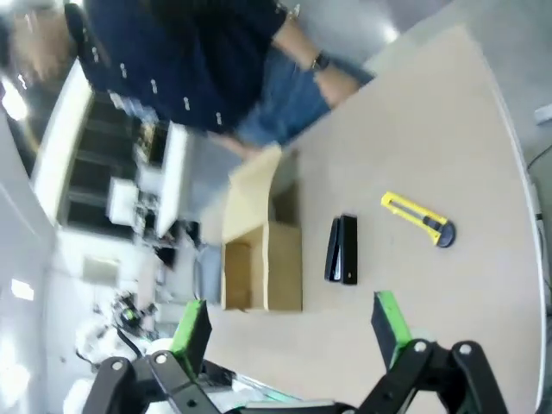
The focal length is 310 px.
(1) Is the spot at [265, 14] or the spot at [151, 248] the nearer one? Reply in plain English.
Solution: Going with the spot at [265, 14].
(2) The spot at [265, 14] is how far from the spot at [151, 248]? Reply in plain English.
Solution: Around 5.235 meters, point to point.
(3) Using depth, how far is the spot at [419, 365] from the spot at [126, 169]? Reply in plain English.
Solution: Looks like 6.825 meters.
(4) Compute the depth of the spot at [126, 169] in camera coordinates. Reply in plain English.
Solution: Maybe 6.031 meters.
